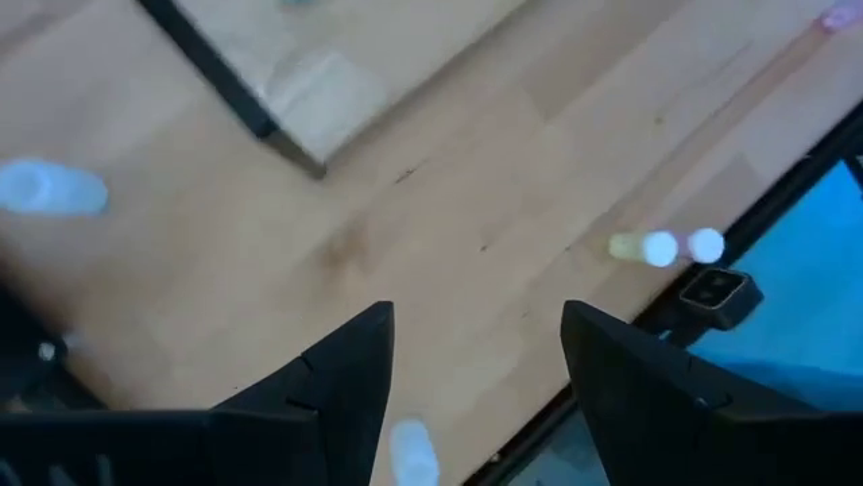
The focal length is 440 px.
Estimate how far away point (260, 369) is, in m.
0.345
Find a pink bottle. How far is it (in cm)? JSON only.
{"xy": [704, 245], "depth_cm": 34.1}
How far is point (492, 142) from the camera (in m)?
0.368
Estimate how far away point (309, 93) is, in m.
0.299
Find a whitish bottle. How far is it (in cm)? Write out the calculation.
Location: (410, 452)
Edge pixels: (390, 452), (434, 452)
Apparent size = 434 - 390 = 44 px
Real size ≈ 3.5 cm
Distance from the camera = focal length · real size / apparent size = 440 · 3.5 / 44 = 35.0 cm
